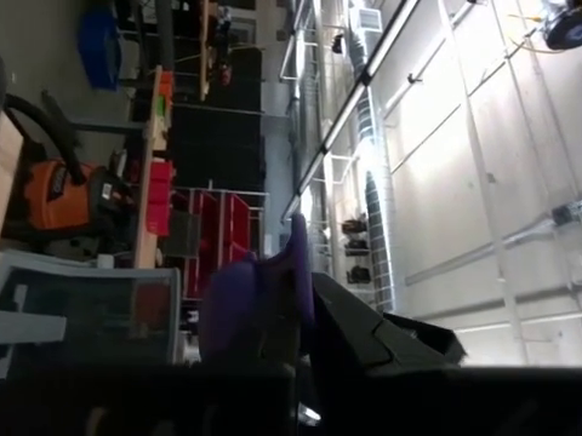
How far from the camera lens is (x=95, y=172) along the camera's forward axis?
2345 mm

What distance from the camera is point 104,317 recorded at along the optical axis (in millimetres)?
1349

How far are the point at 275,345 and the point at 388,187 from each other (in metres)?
4.789

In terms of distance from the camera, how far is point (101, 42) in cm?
309.6

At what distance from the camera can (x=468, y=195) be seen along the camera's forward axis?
362.9 cm

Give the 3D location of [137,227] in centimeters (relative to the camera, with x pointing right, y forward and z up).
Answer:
(-96.9, 242.5, -5.8)

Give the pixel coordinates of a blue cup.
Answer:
[255, 291]

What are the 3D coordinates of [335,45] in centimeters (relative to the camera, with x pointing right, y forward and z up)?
(63.5, 574.0, 250.3)

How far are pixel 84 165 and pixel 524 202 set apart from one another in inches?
123.78

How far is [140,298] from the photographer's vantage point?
55.97 inches

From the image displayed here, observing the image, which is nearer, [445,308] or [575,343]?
[575,343]

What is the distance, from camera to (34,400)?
3.3 centimetres

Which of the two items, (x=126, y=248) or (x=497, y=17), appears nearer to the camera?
(x=126, y=248)

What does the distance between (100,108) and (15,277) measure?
8.706 ft

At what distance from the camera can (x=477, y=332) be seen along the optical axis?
336.9cm

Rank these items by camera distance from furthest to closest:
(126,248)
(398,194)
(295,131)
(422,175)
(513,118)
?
(295,131)
(398,194)
(422,175)
(513,118)
(126,248)

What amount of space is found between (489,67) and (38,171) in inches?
142.52

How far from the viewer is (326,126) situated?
220.52 inches
